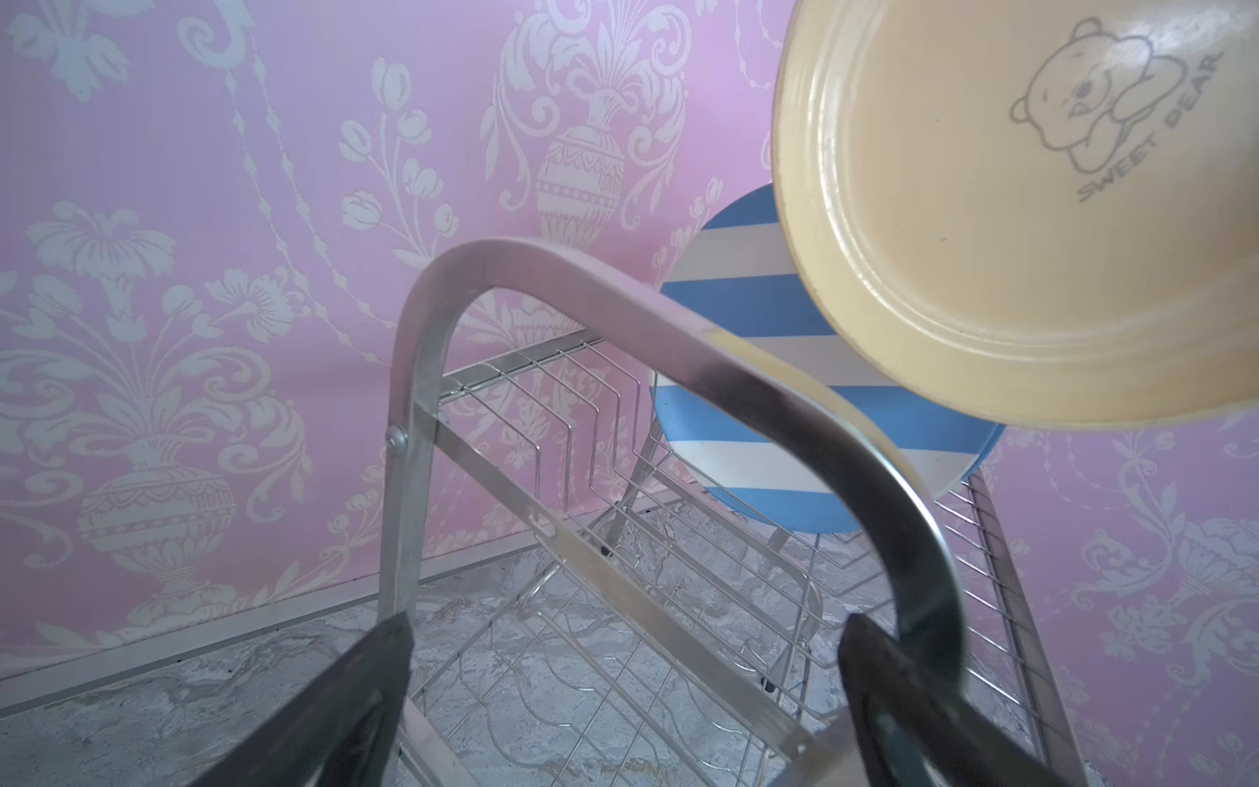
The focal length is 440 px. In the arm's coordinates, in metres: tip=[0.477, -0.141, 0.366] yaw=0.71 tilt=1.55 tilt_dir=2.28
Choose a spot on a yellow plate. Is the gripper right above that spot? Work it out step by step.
Yellow plate: at (1016, 154)
Spot straight below the gripper: below the picture
Gap right in the picture ≈ 0.105 m
Gap up in the picture ≈ 0.110 m
Picture right, in the arm's axes = (cos(yaw), sin(yaw)) = (cos(0.71), sin(0.71)) = (0.758, 0.652)
Picture up, in the arm's axes = (-sin(yaw), cos(yaw)) = (-0.652, 0.758)
Move = gap right × picture right + gap up × picture up = 0.105 × (0.758, 0.652) + 0.110 × (-0.652, 0.758) = (0.008, 0.152) m
Goal = tip + move = (0.477, -0.141) + (0.008, 0.152) = (0.485, 0.011) m
Distance to move = √(0.008² + 0.152²) = 0.152 m
Lined up (within 0.02 m)? 0.152 ≥ 0.02, so no
